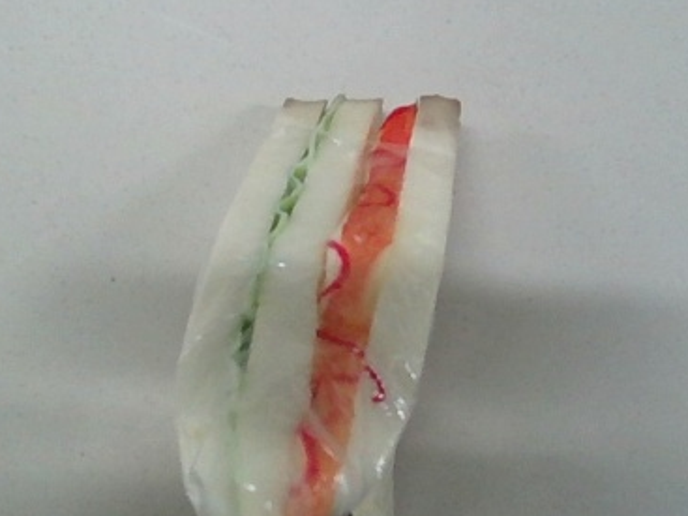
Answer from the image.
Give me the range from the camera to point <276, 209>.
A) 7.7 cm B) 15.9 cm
B

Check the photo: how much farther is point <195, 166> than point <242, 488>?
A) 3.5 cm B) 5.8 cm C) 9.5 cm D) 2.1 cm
C

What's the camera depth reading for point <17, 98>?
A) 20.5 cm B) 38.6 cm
A

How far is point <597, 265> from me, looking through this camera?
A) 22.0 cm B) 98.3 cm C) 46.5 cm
A

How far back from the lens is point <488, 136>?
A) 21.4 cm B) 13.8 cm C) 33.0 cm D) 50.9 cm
A

